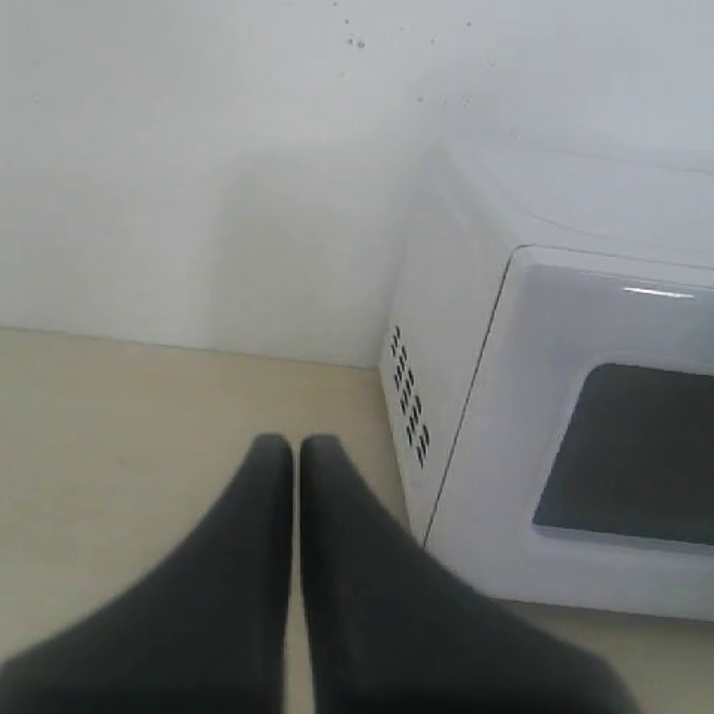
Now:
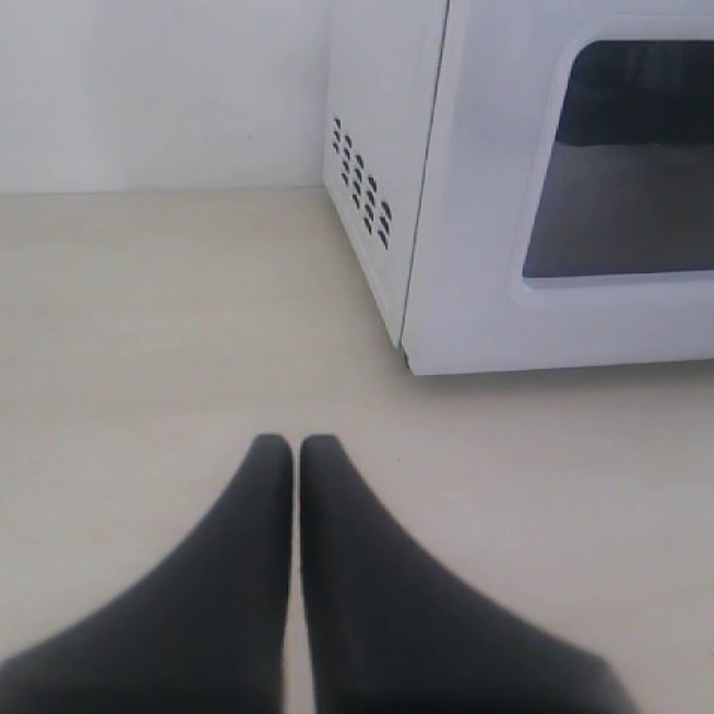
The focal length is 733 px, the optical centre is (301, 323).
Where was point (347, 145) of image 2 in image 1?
[402, 355]
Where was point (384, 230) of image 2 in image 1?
[422, 450]
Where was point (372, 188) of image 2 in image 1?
[417, 408]
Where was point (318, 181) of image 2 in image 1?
[374, 366]
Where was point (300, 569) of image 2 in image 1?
on the gripper
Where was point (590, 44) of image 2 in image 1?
[603, 364]
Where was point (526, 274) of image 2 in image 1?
[536, 521]
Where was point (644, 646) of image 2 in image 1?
out of view
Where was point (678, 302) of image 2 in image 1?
[666, 567]
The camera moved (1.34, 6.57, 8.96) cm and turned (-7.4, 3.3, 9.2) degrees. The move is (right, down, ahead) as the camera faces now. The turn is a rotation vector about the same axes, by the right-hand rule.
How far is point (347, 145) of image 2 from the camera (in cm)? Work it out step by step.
Match in image 1: (402, 355)
Lens distortion: small
With the camera's turn undone = (402, 355) rotated by (7.4, -3.3, -9.2) degrees = (356, 247)
Disparity in y = 247 - 145 = 102 px
Pixels from centre = 247 - 323 = -76 px
Depth = (focal length * move down - pixels from centre * move ahead) / disparity = (733 * 6.57 - (-76) * 8.96) / 102 = (4815.81 - (-680.96)) / 102 = 5496.77 / 102 = 53.9 cm
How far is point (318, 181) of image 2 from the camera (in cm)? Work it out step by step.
Match in image 1: (374, 366)
Lens distortion: small
With the camera's turn undone = (374, 366) rotated by (7.4, -3.3, -9.2) degrees = (330, 263)
Disparity in y = 263 - 181 = 82 px
Pixels from centre = 263 - 323 = -60 px
Depth = (focal length * move down - pixels from centre * move ahead) / disparity = (733 * 6.57 - (-60) * 8.96) / 82 = (4815.81 - (-537.6)) / 82 = 5353.41 / 82 = 65.3 cm
